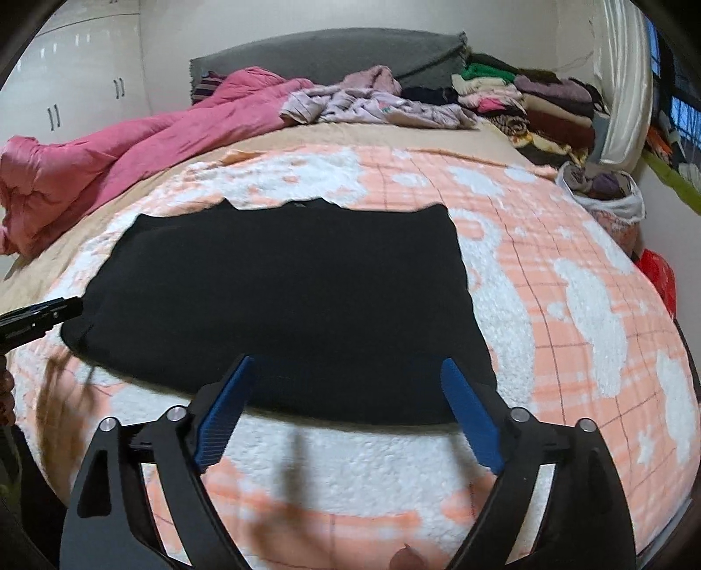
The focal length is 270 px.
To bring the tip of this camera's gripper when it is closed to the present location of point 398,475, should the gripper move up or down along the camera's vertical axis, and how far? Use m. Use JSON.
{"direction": "down", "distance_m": 0.070}

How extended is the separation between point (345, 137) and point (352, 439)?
69.9 centimetres

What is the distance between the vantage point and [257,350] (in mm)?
176

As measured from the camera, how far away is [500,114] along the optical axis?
1078 mm

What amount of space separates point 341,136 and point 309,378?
67.1 centimetres

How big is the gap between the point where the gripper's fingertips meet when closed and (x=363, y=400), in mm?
37

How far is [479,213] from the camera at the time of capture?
32.3cm

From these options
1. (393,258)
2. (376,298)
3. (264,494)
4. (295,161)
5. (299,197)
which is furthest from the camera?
(295,161)

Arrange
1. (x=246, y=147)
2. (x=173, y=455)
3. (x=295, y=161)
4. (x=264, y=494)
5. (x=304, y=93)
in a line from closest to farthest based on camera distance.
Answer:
(x=173, y=455) < (x=264, y=494) < (x=295, y=161) < (x=246, y=147) < (x=304, y=93)

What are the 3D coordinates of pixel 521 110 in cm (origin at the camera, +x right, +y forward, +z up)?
(97.9, 103.4, 100.3)

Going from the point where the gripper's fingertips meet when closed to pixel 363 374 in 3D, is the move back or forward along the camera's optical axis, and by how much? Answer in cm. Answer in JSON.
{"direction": "forward", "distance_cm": 3.3}

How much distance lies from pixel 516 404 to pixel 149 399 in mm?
263

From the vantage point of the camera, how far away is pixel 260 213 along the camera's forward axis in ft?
0.976

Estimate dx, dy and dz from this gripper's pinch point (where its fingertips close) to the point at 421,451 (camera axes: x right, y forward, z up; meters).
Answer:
(0.041, 0.003, -0.059)

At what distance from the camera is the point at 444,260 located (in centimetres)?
23.5

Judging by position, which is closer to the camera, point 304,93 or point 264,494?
point 264,494

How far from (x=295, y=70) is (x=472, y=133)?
1472 mm

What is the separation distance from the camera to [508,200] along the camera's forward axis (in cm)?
36.1

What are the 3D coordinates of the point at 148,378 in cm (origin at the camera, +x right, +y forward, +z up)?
(-15.3, 15.5, -6.9)

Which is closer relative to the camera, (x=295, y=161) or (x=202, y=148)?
(x=295, y=161)

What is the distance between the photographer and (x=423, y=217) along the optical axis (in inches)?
10.88

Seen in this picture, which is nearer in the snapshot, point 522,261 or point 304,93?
point 522,261

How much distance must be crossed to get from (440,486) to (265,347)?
0.476 feet

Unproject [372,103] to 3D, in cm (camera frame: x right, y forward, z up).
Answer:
(8.6, 79.9, 66.4)

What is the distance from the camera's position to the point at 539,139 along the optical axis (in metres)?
1.057

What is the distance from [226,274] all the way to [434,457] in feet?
0.727

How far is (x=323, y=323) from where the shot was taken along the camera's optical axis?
191mm
